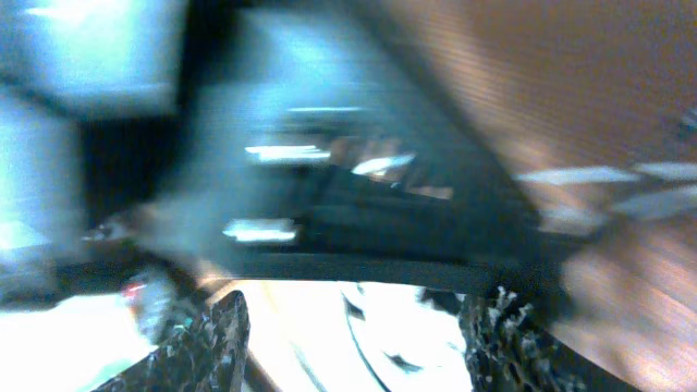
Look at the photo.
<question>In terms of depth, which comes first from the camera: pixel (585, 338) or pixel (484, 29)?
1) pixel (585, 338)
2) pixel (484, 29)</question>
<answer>1) pixel (585, 338)</answer>
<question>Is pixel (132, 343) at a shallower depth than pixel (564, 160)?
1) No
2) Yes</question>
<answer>1) No</answer>
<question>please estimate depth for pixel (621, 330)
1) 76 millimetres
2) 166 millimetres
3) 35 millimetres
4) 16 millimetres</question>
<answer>2) 166 millimetres</answer>
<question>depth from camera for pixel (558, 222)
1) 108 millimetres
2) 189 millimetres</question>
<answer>2) 189 millimetres</answer>
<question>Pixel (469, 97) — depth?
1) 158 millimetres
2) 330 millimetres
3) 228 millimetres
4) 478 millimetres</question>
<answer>3) 228 millimetres</answer>
